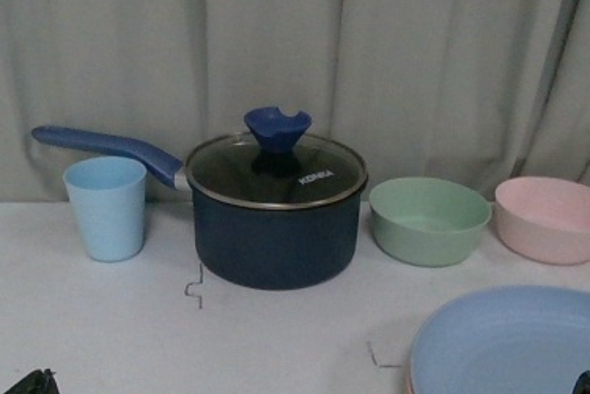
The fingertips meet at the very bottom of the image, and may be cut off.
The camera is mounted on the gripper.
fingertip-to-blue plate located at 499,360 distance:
41.2 cm
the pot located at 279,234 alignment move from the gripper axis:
right 2.1 cm; down 18.9 cm
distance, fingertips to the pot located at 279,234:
43.1 cm
